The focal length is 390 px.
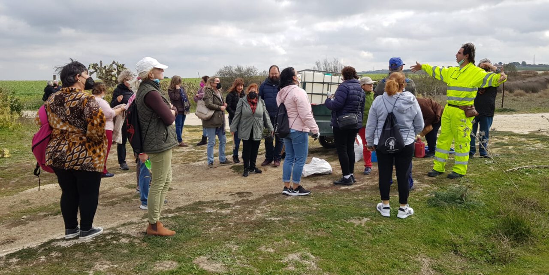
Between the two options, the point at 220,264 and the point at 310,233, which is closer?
the point at 220,264

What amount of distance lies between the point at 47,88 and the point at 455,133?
1122 centimetres

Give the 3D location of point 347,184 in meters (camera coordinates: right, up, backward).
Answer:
(1.13, -0.73, -5.98)

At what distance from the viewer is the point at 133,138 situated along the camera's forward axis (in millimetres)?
3809

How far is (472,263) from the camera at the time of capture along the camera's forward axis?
11.2 ft

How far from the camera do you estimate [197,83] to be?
118 feet

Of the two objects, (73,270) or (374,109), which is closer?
(73,270)

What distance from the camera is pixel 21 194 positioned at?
244 inches

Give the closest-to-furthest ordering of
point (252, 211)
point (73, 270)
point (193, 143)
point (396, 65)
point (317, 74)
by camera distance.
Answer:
point (73, 270)
point (252, 211)
point (396, 65)
point (317, 74)
point (193, 143)

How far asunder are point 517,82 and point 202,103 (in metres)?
31.2

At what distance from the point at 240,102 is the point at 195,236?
342 centimetres

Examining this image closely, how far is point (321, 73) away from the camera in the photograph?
29.6 feet

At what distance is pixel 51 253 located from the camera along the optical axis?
3504 millimetres

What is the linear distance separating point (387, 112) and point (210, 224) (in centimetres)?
233

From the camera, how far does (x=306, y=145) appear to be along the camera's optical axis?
208 inches

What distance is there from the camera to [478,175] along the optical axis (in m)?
6.08

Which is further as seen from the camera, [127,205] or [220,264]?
[127,205]

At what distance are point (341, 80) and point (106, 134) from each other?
6403 millimetres

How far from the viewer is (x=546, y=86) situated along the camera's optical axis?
30.2m

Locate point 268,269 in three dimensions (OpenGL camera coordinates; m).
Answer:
(-0.05, -1.10, -3.21)

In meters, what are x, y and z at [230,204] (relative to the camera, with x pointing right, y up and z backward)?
(-0.59, -0.90, -5.20)

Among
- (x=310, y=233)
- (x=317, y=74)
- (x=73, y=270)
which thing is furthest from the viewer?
(x=317, y=74)

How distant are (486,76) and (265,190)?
3723 millimetres
